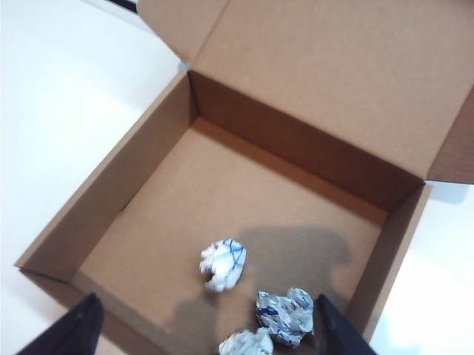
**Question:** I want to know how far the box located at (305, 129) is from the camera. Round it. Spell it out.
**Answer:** ten inches

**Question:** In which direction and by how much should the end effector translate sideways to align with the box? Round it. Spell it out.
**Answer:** right: two inches

